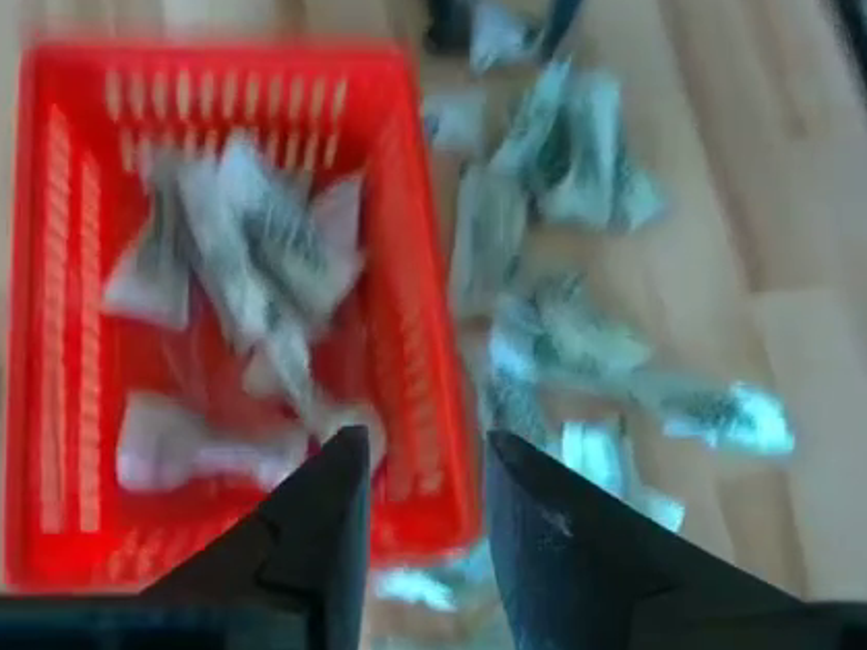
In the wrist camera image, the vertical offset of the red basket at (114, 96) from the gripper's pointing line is 5.9 centimetres up.
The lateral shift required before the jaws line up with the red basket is 9.2 centimetres to the left.
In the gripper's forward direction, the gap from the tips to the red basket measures 12.5 centimetres.
